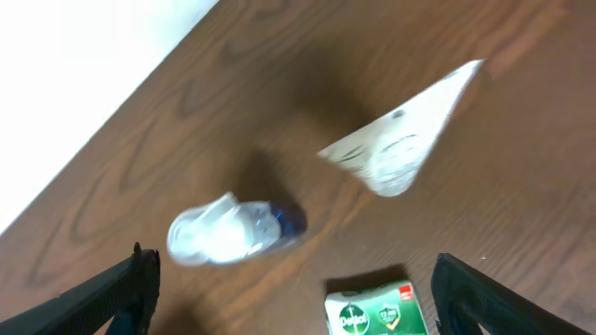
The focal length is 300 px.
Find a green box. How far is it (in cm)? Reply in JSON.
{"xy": [372, 312], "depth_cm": 27.9}
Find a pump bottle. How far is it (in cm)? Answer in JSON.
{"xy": [233, 232], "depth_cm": 21.2}
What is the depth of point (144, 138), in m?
0.427
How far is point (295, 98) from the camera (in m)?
0.375
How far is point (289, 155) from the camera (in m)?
0.363
